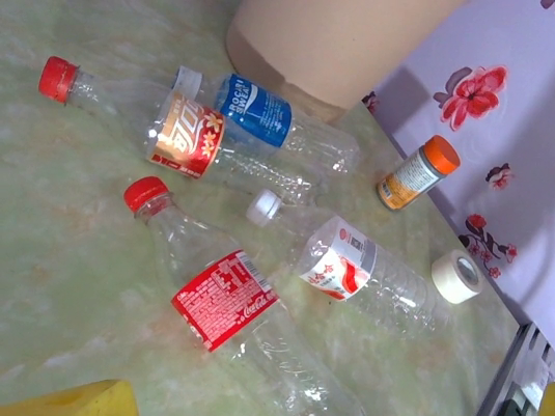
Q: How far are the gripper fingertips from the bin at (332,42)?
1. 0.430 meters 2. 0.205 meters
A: 1
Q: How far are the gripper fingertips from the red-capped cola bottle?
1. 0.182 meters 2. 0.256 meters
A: 1
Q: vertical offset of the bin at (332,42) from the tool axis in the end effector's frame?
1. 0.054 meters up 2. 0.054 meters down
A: 1
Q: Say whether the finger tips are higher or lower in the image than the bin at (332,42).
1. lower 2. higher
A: 1
